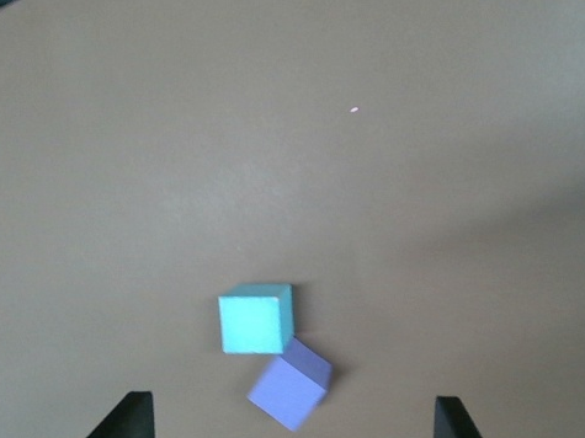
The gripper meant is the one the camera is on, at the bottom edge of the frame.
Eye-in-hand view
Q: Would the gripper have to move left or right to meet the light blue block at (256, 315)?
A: Left.
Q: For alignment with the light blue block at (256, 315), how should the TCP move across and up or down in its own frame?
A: Left: 5.9 centimeters, down: 4.1 centimeters.
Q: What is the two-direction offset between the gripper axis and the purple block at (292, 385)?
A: Left: 2.4 centimeters, down: 11.3 centimeters.
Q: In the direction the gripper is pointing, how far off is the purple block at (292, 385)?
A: 31.2 centimeters.
